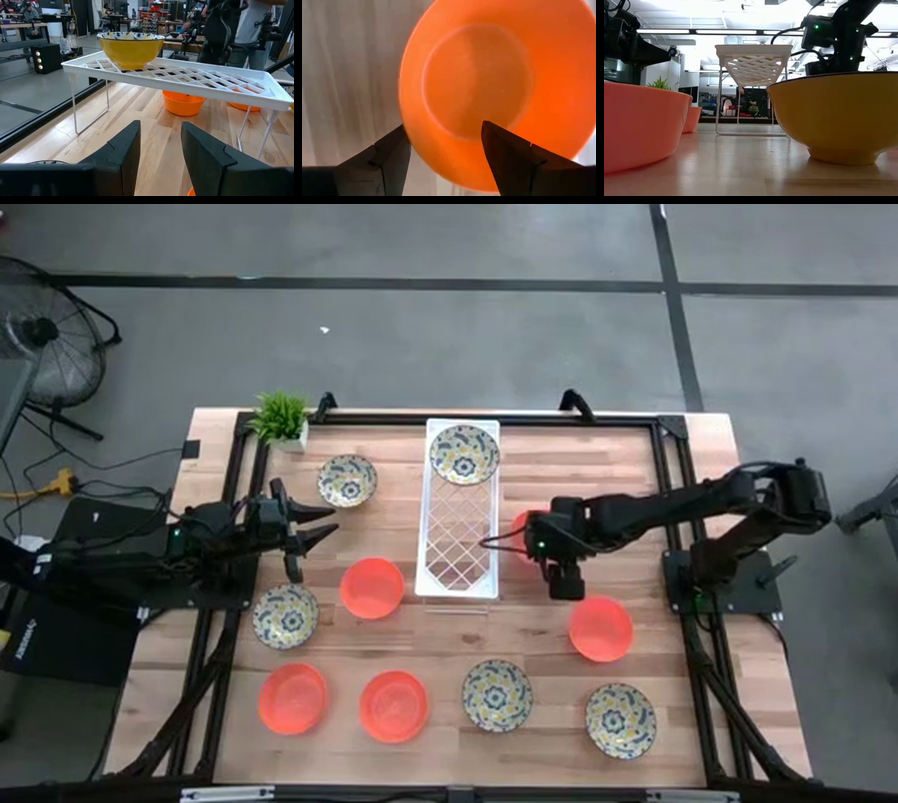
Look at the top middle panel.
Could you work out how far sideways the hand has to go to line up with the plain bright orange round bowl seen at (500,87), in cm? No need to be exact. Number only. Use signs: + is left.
-5
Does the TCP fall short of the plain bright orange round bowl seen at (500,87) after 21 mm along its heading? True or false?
true
